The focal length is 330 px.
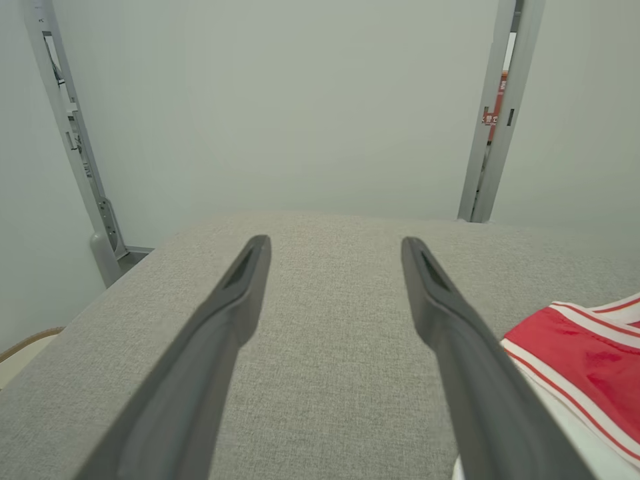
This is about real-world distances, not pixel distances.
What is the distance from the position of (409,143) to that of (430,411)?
2.006ft

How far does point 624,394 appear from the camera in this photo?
0.726 feet

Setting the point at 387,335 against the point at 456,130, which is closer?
the point at 387,335

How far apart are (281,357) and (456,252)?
0.250m

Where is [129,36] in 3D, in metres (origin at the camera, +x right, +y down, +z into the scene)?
(-0.426, -0.455, 0.699)

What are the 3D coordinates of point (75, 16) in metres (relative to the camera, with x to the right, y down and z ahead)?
(-0.551, -0.505, 0.694)

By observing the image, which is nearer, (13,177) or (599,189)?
(13,177)

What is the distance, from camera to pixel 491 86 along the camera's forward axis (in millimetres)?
643

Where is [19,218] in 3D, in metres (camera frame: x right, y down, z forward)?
(-0.519, -0.037, 0.547)

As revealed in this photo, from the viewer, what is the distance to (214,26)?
66.6 cm

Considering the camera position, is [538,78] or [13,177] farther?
[538,78]

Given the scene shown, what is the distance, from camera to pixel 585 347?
0.254 meters

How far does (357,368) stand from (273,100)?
639 millimetres

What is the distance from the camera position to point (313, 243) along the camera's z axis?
0.421 m

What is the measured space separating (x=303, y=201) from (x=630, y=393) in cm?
69.9

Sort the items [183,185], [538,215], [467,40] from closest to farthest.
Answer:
[467,40] → [538,215] → [183,185]

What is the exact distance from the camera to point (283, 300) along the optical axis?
0.326 m

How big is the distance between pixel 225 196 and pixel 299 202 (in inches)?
7.79

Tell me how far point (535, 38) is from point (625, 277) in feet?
1.627

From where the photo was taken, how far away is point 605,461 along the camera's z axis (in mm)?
193

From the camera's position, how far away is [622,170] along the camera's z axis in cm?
67.5

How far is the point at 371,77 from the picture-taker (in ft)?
2.195

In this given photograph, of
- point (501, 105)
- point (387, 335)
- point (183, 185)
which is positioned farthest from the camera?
point (183, 185)
